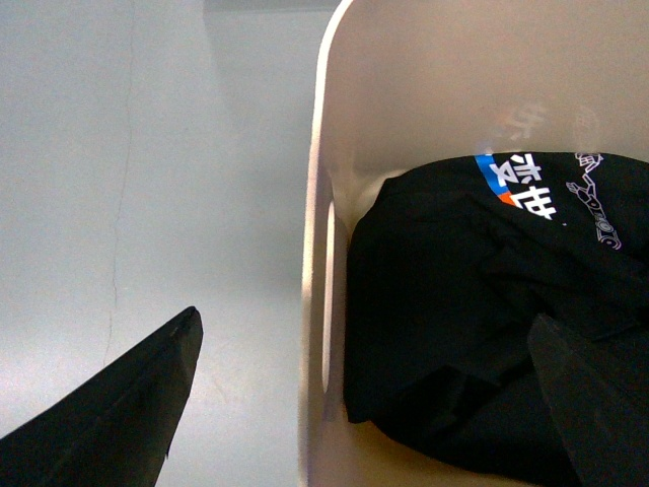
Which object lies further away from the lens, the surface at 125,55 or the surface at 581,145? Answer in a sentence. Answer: Looking at the surface at 125,55 and the surface at 581,145, the one further back is the surface at 125,55.
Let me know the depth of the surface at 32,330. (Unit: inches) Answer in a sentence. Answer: Measured from the camera, the surface at 32,330 is 15 in away.
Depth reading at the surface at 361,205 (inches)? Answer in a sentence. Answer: The distance between the camera and the surface at 361,205 comes out to 14 in.
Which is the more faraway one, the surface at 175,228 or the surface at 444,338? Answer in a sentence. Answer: Of the two, the surface at 175,228 and the surface at 444,338, the farther is the surface at 175,228.
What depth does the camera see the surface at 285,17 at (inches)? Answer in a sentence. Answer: The z-distance from the camera to the surface at 285,17 is 16 in.
